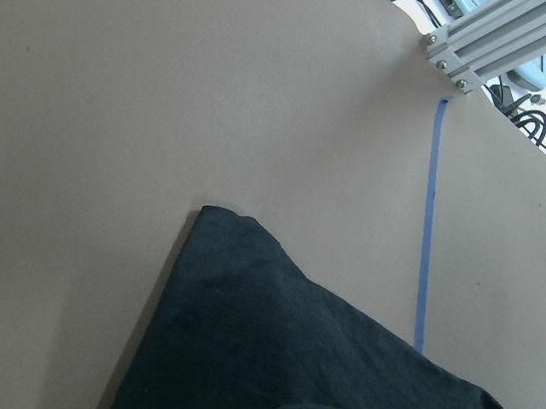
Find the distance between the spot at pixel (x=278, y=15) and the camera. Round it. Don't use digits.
thirty-four centimetres
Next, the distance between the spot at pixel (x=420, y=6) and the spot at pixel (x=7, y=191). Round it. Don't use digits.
sixty-five centimetres
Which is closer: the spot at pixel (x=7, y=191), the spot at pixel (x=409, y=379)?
the spot at pixel (x=7, y=191)
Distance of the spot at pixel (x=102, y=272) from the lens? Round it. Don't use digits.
twenty-two centimetres
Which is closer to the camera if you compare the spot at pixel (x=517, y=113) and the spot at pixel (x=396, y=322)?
the spot at pixel (x=396, y=322)
